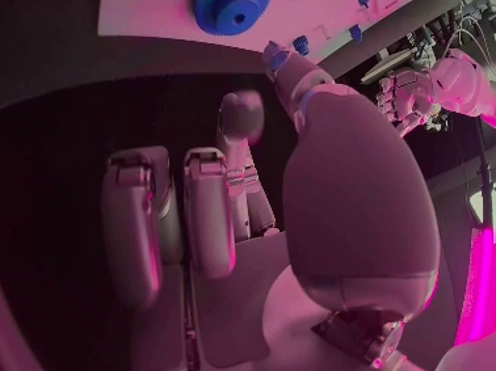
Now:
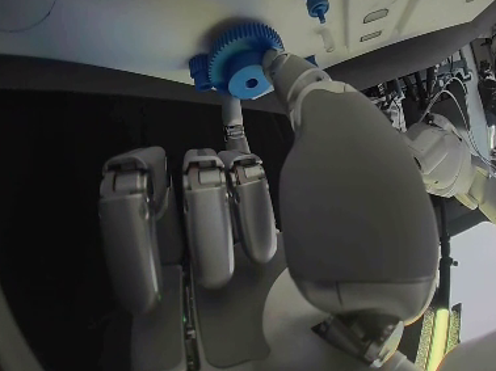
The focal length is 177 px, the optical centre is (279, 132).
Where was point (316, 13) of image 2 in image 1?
[362, 3]
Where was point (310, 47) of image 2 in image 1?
[356, 19]
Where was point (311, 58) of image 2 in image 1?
[355, 27]
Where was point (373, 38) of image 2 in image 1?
[393, 4]
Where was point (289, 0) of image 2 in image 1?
out of view
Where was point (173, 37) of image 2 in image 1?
[292, 27]
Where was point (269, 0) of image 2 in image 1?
[339, 2]
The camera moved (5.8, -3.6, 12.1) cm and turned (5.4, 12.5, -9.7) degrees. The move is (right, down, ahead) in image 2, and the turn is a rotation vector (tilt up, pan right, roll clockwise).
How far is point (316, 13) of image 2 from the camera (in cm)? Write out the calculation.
In image 1: (362, 3)
Lens distortion: too large to triangulate
Depth ≈ 10.2 cm
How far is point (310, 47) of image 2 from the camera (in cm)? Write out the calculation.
In image 1: (356, 19)
Lens distortion: too large to triangulate
Depth ≈ 18.3 cm
